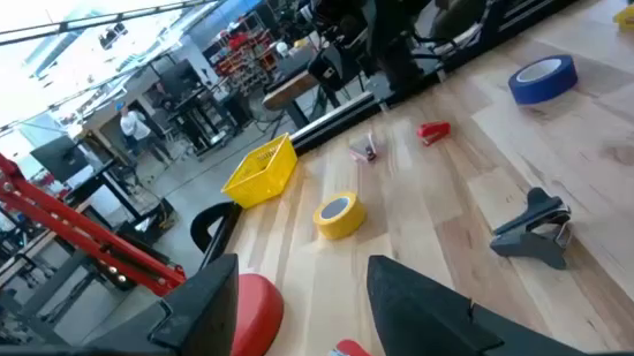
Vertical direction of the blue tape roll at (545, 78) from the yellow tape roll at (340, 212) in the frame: up
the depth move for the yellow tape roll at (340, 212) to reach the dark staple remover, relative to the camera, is closer
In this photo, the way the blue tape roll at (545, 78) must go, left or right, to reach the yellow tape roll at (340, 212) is left.
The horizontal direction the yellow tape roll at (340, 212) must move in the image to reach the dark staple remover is right.
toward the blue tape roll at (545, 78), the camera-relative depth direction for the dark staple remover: farther
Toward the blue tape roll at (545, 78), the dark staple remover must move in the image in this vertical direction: up.
